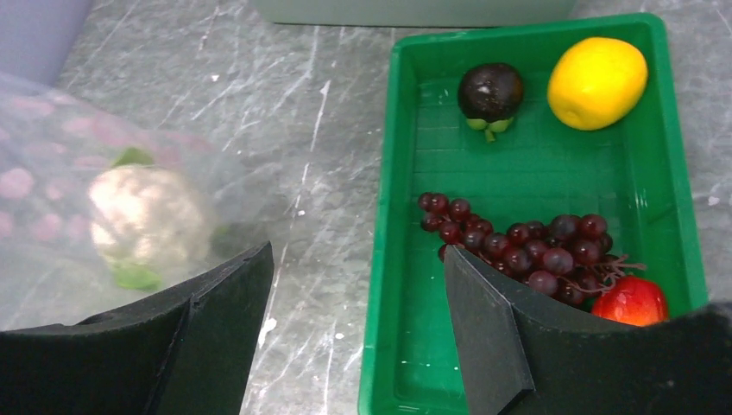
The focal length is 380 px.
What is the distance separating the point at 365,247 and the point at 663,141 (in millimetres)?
281

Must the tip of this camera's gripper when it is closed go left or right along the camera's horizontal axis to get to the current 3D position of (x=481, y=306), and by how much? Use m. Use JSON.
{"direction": "right", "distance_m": 0.035}

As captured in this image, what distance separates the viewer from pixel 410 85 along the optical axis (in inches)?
16.37

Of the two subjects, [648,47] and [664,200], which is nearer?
[664,200]

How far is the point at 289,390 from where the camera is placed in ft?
1.232

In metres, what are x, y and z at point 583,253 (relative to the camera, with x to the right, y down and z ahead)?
(0.161, 0.037, 0.284)

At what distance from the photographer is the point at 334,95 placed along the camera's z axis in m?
0.470

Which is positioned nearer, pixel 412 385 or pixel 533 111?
pixel 412 385

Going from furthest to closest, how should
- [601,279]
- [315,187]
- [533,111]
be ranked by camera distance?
[315,187] → [533,111] → [601,279]

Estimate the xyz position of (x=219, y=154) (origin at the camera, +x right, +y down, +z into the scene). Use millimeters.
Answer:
(-200, -67, 488)

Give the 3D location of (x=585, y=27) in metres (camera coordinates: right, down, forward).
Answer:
(0.198, -0.166, 0.345)

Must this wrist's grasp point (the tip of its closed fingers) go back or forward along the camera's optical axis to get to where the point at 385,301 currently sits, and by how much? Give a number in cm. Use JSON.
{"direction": "forward", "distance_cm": 17.9}

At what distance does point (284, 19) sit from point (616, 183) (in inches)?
17.92

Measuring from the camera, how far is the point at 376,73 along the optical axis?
464mm

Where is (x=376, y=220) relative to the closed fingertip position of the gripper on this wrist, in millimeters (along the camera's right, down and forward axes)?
(9, -6, 190)

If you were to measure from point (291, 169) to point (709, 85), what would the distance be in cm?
44.2

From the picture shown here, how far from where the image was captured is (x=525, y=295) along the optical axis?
92 millimetres

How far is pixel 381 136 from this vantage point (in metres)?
0.435

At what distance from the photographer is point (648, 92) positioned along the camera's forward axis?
1.071ft

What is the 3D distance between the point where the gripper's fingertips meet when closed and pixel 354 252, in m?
0.255

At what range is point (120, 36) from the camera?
61.9 centimetres

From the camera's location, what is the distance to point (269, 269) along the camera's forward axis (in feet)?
0.491

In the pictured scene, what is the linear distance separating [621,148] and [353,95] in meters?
0.296

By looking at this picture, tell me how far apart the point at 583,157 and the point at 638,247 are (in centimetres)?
9.7

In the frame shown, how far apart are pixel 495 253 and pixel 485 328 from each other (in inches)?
8.69

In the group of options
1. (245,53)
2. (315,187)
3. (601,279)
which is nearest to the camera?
(601,279)

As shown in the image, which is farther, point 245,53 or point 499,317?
point 245,53
